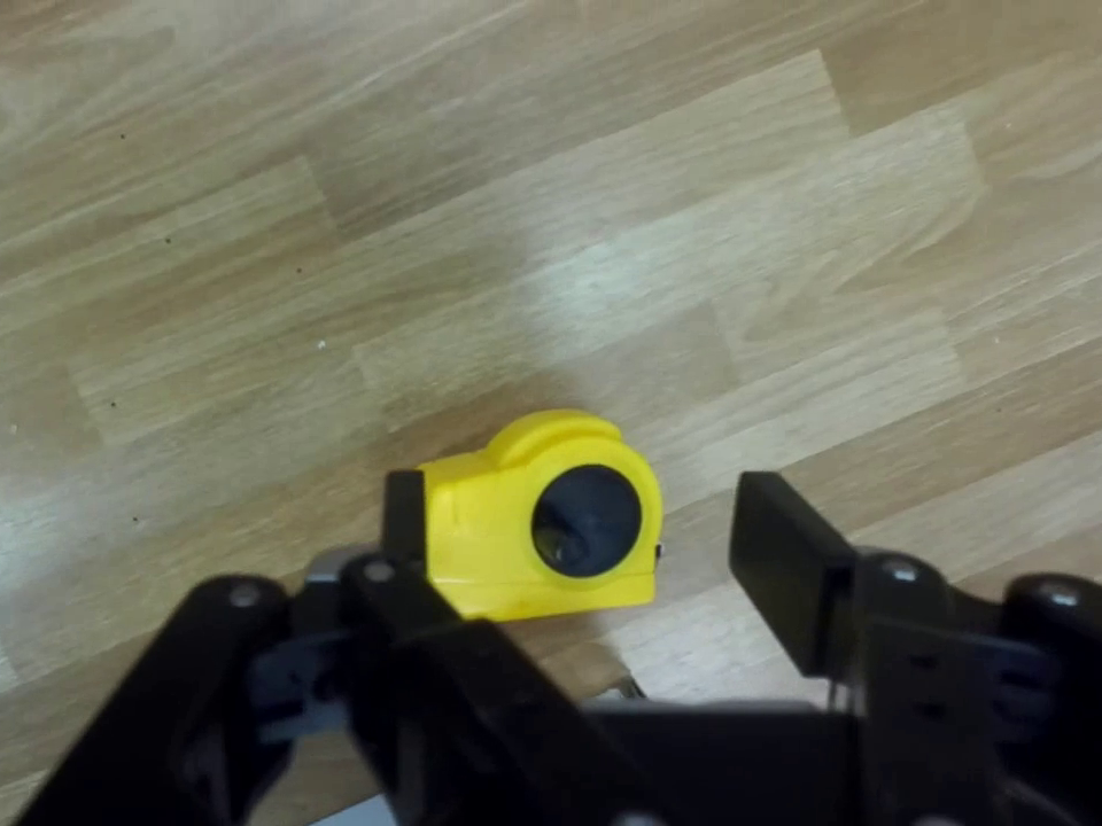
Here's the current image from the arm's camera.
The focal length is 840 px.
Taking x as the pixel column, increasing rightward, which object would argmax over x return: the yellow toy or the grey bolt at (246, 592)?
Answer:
the yellow toy
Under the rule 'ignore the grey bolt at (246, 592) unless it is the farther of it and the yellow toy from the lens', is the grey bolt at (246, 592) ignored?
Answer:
yes
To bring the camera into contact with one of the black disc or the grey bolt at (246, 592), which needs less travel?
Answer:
the grey bolt
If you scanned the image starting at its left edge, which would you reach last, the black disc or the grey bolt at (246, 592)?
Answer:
the black disc
